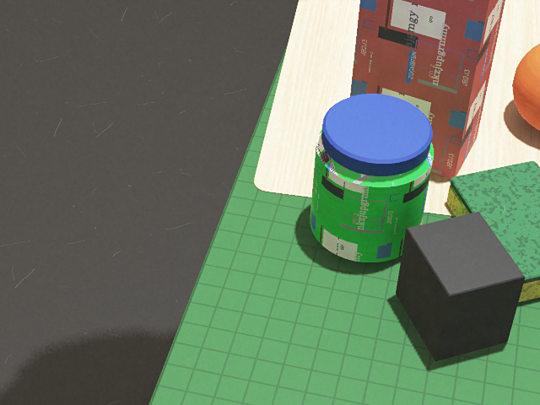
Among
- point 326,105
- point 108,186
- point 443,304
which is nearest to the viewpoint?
point 443,304

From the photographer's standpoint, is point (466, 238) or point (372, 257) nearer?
point (466, 238)

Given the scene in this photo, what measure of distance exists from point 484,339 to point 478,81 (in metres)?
0.203

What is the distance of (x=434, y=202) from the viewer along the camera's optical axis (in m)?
0.877

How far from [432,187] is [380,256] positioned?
0.331 feet

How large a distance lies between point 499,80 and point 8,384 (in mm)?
974

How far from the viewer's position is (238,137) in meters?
2.112

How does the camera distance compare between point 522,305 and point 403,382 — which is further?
point 522,305

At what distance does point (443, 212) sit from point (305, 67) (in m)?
0.207

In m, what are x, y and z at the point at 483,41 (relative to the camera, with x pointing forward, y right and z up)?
(0.816, 0.153, 0.115)

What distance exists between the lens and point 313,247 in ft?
2.748

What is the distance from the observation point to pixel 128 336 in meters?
1.752

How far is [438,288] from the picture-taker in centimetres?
73.1

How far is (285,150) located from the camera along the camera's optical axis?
0.916m

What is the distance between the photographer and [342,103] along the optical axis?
0.802 meters

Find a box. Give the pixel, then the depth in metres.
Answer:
(458,285), 0.724 metres

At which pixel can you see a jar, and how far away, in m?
[370,176], 0.769 m

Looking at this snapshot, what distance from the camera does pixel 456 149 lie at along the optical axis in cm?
87.4

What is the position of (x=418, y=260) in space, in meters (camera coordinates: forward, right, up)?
(0.754, 0.098, -0.038)
